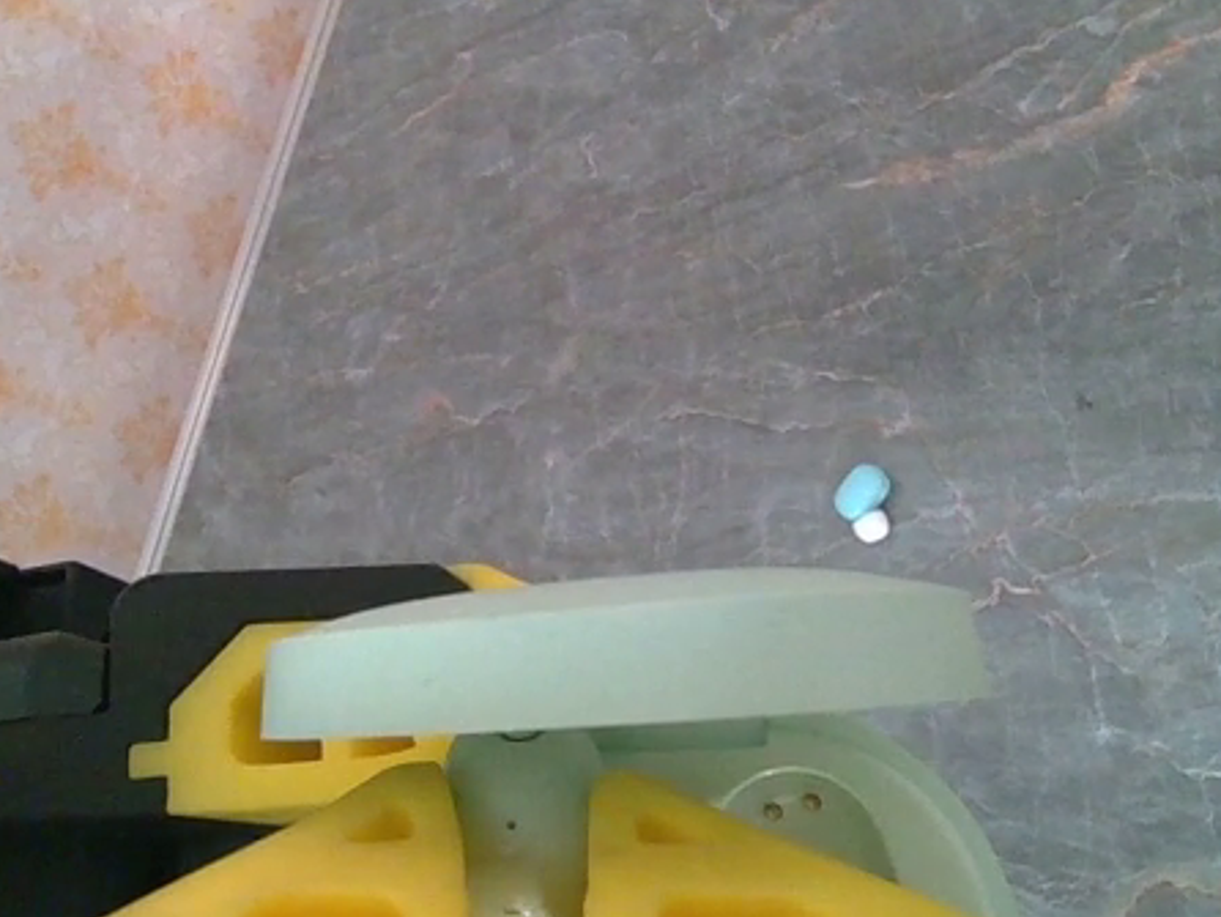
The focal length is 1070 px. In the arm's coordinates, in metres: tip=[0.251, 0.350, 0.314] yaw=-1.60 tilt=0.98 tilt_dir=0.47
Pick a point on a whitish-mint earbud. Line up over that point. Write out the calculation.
Whitish-mint earbud: at (529, 869)
Going straight down, the gripper lands at: (538, 828)
Error right in the image ≈ 0.003 m
Error up in the image ≈ -0.003 m
Image right, in the arm's axes = (cos(yaw), sin(yaw)) = (cos(-1.60), sin(-1.60)) = (-0.029, -1.000)
Image up, in the arm's axes = (-sin(yaw), cos(yaw)) = (1.000, -0.029)
Move = error right × image right + error up × image up = 0.003 × (-0.029, -1.000) + (-0.003) × (1.000, -0.029) = (-0.003, -0.003) m
Goal = tip + move = (0.251, 0.350) + (-0.003, -0.003) = (0.248, 0.347) m
Length of the move = √((-0.003)² + (-0.003)²) = 0.004 m
Lined up already (within 0.02 m)? 0.004 < 0.02, so yes
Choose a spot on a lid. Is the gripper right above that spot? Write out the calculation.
Lid: at (620, 650)
Going straight down, the gripper lands at: (538, 828)
Error right in the image ≈ 0.023 m
Error up in the image ≈ 0.011 m
Image right, in the arm's axes = (cos(yaw), sin(yaw)) = (cos(-1.60), sin(-1.60)) = (-0.029, -1.000)
Image up, in the arm's axes = (-sin(yaw), cos(yaw)) = (1.000, -0.029)
Move = error right × image right + error up × image up = 0.023 × (-0.029, -1.000) + 0.011 × (1.000, -0.029) = (0.010, -0.023) m
Goal = tip + move = (0.251, 0.350) + (0.010, -0.023) = (0.261, 0.327) m
Length of the move = √(0.010² + (-0.023)²) = 0.025 m
Lined up (within 0.02 m)? 0.025 ≥ 0.02, so no
